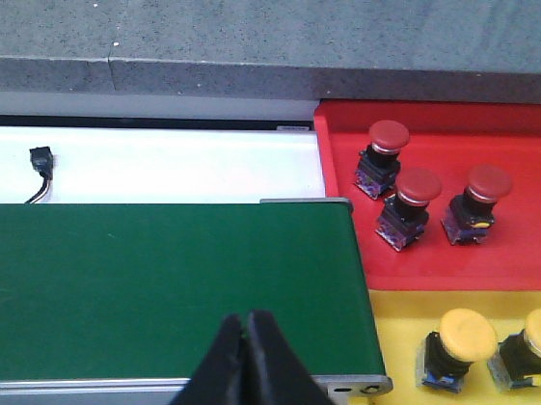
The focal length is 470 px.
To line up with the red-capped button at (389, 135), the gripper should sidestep right.
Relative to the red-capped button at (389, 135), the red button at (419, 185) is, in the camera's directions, 0.013m to the right, 0.050m down and 0.041m back.
